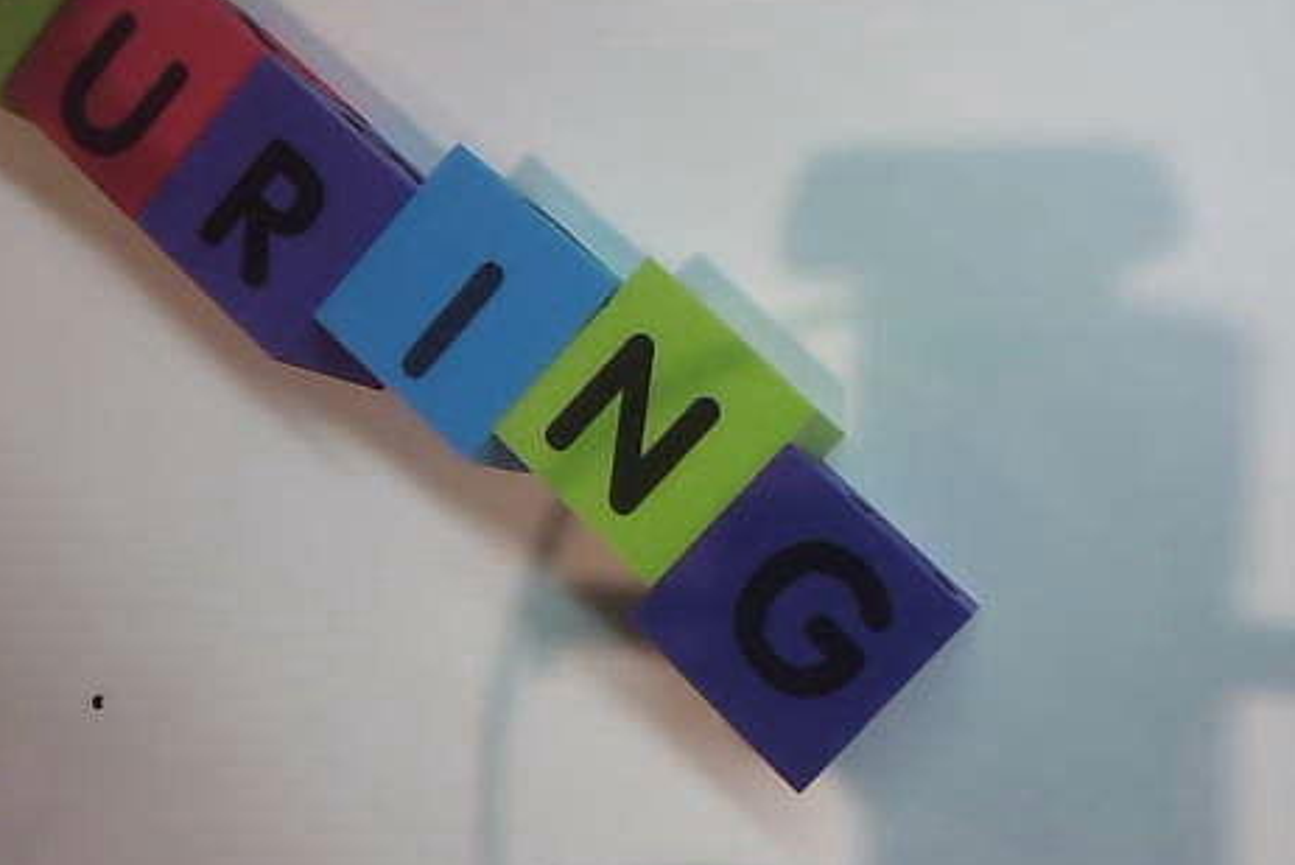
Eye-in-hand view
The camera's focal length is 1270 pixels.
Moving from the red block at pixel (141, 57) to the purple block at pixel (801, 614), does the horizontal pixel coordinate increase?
Yes.

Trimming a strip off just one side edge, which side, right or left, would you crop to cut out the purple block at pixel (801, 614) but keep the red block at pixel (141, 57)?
Right.

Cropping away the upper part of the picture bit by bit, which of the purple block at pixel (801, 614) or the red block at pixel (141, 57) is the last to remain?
The purple block.

